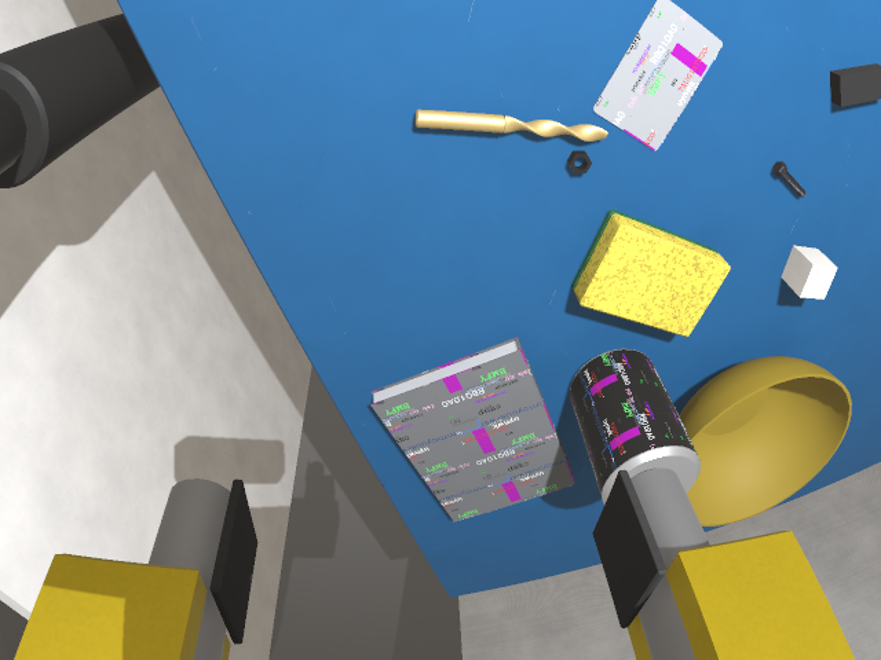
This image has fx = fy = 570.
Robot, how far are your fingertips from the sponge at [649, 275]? 31.9cm
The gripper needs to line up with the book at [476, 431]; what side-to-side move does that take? 7.9cm right
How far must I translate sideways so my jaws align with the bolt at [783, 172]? 27.5cm right
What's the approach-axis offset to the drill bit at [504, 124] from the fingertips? 26.5cm
